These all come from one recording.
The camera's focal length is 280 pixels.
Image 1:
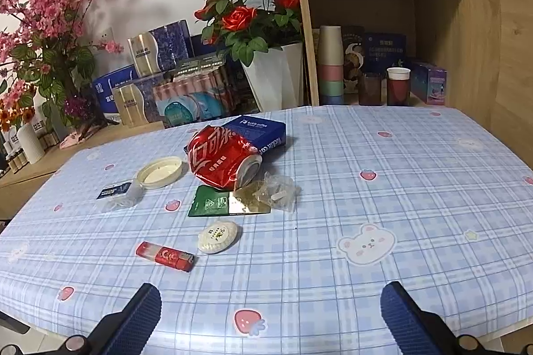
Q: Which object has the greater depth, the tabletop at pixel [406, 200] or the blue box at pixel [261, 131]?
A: the blue box
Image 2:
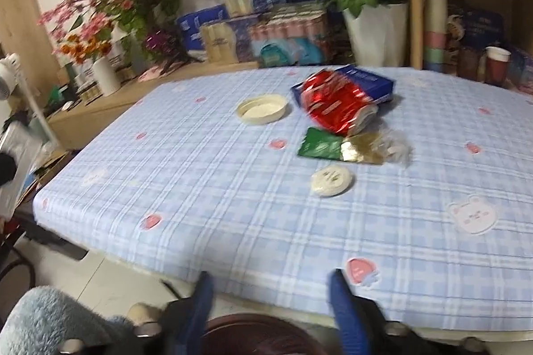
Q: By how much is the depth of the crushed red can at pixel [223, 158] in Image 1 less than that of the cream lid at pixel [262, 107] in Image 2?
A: 9.7 cm
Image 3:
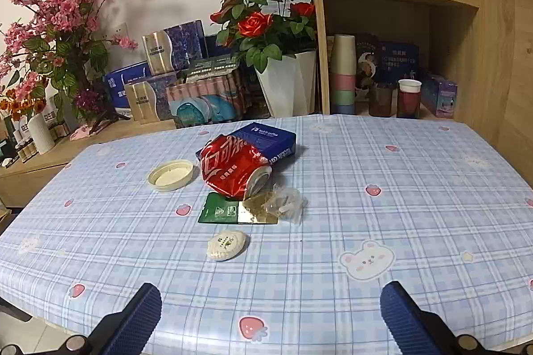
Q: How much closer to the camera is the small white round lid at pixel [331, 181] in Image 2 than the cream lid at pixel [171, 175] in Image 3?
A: 21.2 cm
